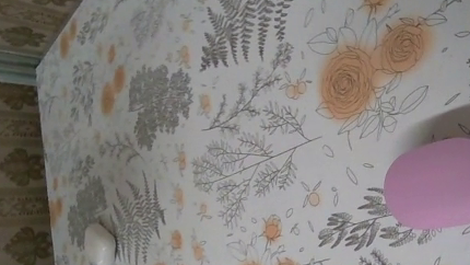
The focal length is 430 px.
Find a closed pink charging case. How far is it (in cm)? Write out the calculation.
Location: (448, 184)
Opposite edges: (443, 139), (456, 225)
Apparent span = √((456 - 443)² + (225 - 139)²) = 87 px
Actual span ≈ 4.1 cm
Distance from the camera = focal length · actual span / apparent span = 430 · 4.1 / 87 = 20.3 cm
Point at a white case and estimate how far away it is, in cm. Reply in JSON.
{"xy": [100, 244], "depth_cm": 50.8}
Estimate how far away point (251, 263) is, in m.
0.337
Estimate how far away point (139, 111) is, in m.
0.462
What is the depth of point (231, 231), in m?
0.355
